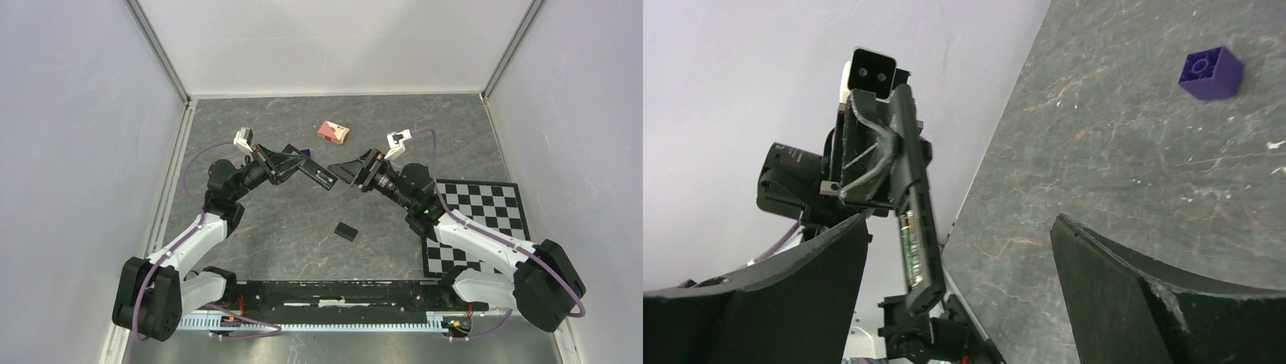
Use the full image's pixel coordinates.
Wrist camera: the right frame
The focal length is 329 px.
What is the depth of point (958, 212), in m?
0.82
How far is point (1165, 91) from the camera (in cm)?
37.4
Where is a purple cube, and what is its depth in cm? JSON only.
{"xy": [1211, 72], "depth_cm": 29.4}
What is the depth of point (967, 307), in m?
0.58
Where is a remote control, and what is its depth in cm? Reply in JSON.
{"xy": [912, 205], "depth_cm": 17.4}
